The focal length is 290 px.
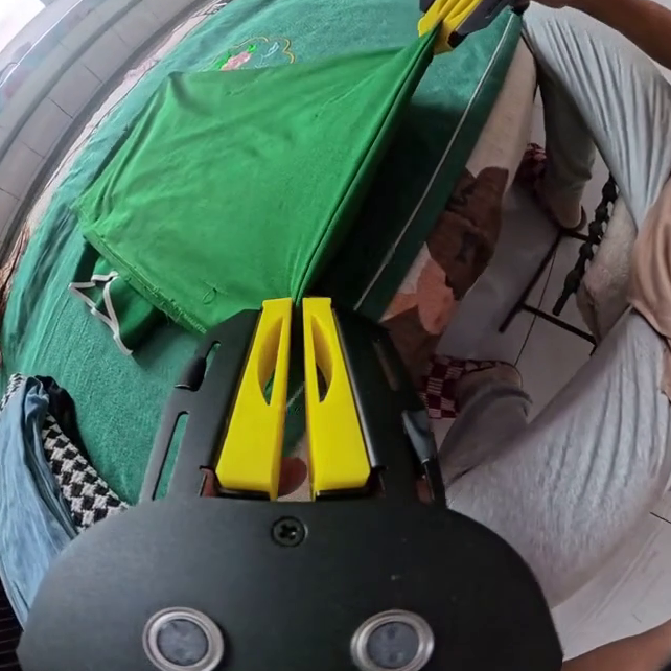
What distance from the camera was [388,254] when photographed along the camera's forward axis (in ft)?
0.822

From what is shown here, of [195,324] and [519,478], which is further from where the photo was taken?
[195,324]

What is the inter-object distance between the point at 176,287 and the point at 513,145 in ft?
1.403

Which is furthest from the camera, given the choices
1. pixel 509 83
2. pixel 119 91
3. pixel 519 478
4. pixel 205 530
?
pixel 119 91

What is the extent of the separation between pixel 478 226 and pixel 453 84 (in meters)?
0.196

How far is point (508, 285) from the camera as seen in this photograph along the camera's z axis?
25.14 inches

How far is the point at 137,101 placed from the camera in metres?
0.424

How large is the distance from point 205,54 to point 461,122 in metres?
0.594

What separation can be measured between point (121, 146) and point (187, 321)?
47.5 cm

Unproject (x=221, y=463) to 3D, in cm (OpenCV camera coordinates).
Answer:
(-2.7, 3.2, 6.5)

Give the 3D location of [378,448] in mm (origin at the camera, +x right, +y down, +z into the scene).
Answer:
(11, 29, 72)

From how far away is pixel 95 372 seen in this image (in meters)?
0.322

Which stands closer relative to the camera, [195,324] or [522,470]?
[522,470]

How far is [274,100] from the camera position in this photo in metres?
0.303

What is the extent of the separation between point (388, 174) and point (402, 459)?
0.273 m

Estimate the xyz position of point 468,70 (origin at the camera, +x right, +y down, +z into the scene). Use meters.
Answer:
(0.189, -0.334, 0.265)

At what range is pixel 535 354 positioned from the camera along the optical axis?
1.922ft

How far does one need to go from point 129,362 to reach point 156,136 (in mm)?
369

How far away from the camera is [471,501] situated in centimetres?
19.9

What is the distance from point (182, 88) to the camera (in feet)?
1.219

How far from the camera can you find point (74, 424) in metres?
0.317

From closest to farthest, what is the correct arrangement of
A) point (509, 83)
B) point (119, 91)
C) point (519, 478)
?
point (519, 478) < point (509, 83) < point (119, 91)

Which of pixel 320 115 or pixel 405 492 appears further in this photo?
pixel 320 115
